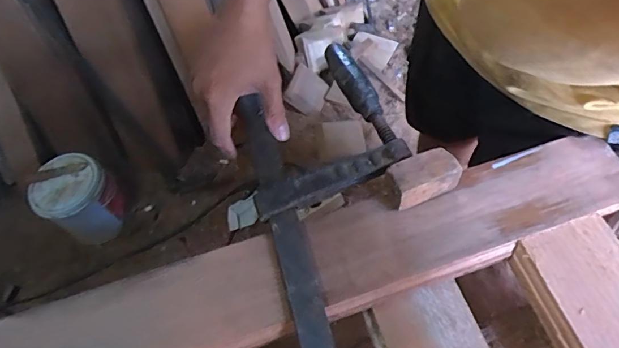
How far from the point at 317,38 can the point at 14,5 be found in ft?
2.66

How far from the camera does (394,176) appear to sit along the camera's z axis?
1.358ft

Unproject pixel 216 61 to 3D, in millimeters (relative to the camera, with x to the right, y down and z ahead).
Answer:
(-92, -111, 425)

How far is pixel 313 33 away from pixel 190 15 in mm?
415

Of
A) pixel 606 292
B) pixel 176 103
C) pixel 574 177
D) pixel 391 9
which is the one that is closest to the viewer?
pixel 606 292

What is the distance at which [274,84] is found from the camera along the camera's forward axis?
0.44 metres

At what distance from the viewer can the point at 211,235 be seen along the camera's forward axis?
1.23m

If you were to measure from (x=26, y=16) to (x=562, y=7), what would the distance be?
1143 mm

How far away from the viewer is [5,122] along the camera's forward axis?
118.0 centimetres

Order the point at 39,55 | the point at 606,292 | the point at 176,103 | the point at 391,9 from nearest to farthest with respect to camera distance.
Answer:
the point at 606,292 < the point at 39,55 < the point at 176,103 < the point at 391,9

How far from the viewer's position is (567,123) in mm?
459

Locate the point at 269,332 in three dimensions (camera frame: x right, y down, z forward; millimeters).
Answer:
(-37, 145, 393)

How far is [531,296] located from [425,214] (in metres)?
0.12

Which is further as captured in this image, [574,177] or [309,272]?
[574,177]

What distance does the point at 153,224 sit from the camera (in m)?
1.26

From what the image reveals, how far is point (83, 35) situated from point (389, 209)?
95.9 cm

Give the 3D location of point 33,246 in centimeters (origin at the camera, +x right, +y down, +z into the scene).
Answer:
(-83.5, 22.0, 129.6)

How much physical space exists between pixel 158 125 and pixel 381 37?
31.18 inches

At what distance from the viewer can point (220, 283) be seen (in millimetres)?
412

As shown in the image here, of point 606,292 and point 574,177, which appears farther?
point 574,177

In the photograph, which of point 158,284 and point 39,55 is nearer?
point 158,284

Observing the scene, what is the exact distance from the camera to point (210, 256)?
41.9 centimetres

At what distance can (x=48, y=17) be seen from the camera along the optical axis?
106.6cm
